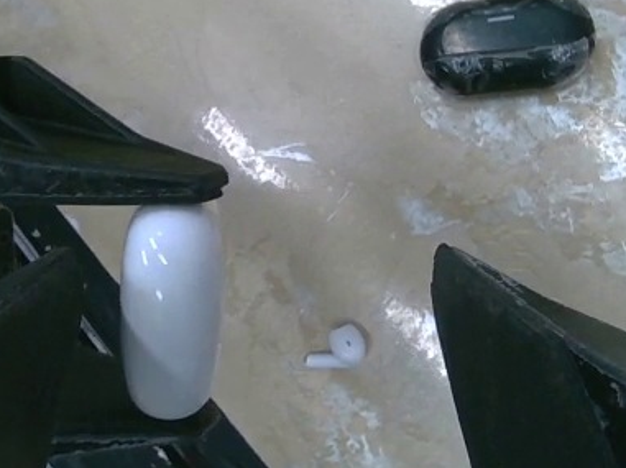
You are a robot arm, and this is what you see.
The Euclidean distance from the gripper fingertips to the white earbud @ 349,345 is 154 mm.
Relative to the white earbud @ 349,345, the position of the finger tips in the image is higher.
